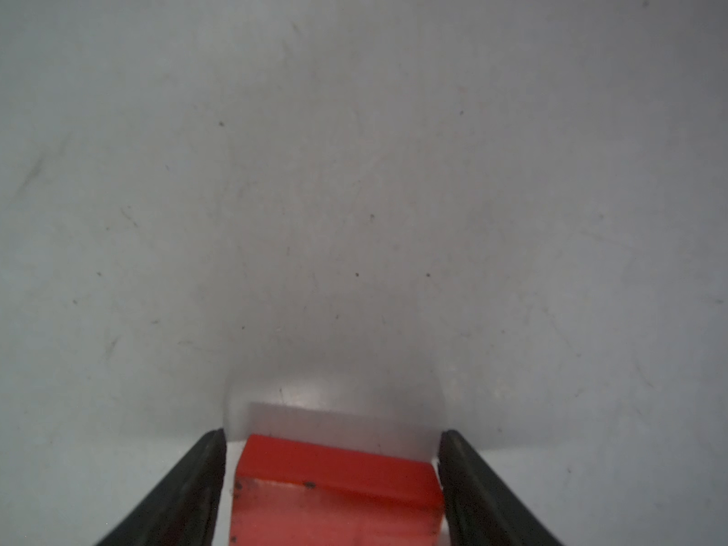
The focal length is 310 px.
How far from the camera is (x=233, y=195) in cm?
8.0

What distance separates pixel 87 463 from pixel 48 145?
9.3 centimetres

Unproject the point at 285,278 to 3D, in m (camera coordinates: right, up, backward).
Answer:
(-0.023, -0.001, -0.086)

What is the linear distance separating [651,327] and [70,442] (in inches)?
7.11

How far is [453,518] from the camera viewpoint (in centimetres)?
8.9

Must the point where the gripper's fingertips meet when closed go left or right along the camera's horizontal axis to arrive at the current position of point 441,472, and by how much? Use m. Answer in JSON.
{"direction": "right", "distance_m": 0.033}

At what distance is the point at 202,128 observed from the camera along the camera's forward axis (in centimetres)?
7.6

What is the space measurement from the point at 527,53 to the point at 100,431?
0.159 meters

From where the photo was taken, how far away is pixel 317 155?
80 millimetres

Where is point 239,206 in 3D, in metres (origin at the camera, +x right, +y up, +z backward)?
(-0.034, 0.017, -0.081)

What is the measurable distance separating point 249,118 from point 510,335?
0.092 meters

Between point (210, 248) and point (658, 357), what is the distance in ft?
0.434

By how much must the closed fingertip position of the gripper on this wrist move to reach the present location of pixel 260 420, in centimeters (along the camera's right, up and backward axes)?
(-2.4, 0.6, -0.1)

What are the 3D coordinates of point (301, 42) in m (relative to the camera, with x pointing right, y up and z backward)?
(-0.016, 0.053, -0.074)

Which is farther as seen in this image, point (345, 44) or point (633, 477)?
point (633, 477)

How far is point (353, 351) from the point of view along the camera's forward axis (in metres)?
0.093

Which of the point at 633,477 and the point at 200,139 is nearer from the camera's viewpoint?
the point at 200,139

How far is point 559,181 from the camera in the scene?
0.086 metres

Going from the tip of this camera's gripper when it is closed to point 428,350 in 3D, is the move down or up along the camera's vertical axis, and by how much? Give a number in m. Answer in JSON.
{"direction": "up", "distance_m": 0.029}

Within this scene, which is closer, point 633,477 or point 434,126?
point 434,126

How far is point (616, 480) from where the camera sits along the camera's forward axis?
0.107m

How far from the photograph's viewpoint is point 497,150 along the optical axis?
0.083 metres

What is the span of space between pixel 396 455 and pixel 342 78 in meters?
0.106

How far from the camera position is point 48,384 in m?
0.085

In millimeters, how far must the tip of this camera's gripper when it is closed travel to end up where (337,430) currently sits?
5
